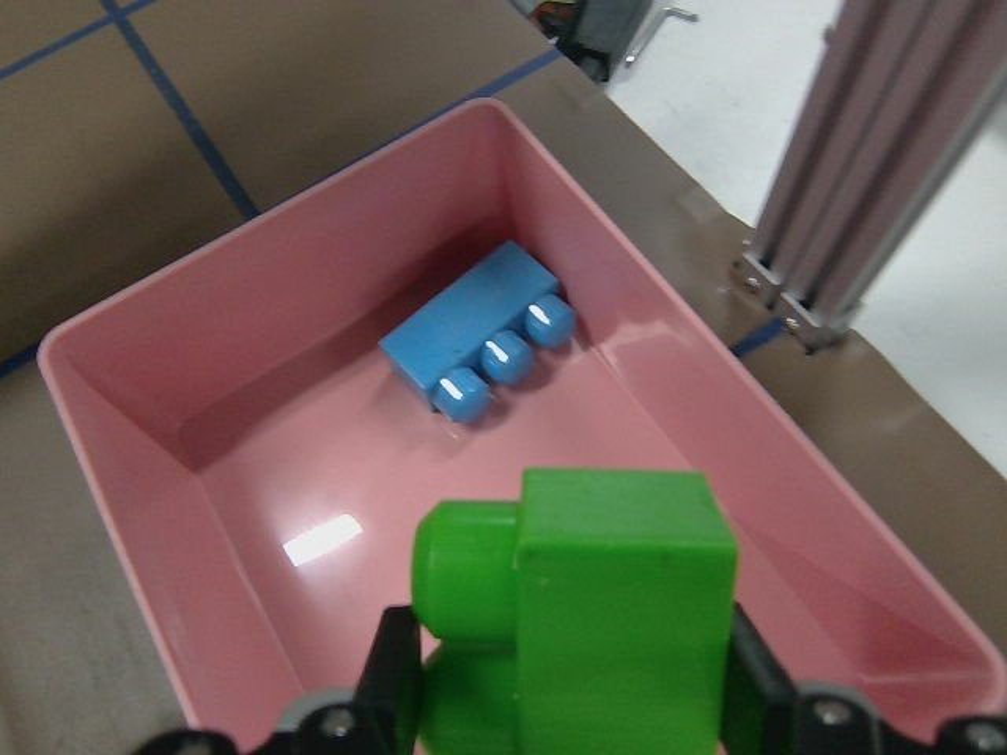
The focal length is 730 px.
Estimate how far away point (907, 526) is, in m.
0.360
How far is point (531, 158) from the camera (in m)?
0.355
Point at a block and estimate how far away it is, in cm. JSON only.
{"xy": [463, 342], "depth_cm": 38.0}
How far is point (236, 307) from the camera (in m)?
0.367
